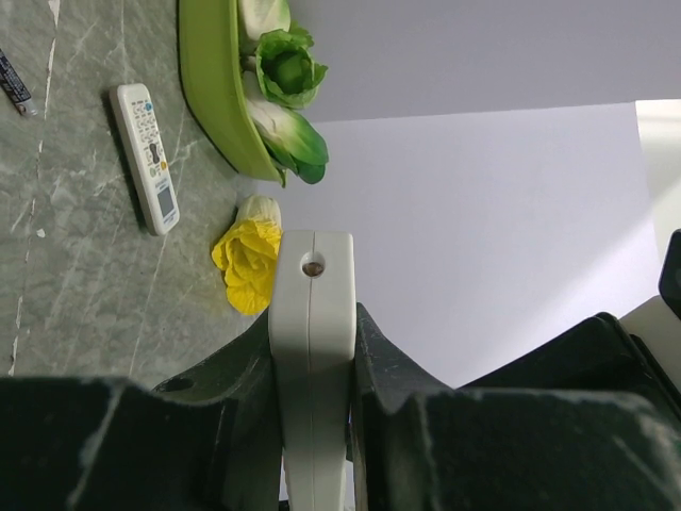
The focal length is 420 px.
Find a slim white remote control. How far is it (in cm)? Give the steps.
Pixel: (131, 101)
Opposite edges: (127, 86), (167, 231)
Size in pixels = √((167 - 127)² + (231 - 86)²) = 150 px
Real size ≈ 12.8 cm
Depth = focal length × real size / size in pixels = 420 × 12.8 / 150 = 35.8 cm
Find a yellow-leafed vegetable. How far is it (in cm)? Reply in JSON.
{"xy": [247, 250], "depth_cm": 62.5}
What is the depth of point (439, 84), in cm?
87.1
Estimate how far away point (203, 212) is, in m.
0.560
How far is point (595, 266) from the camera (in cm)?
89.2
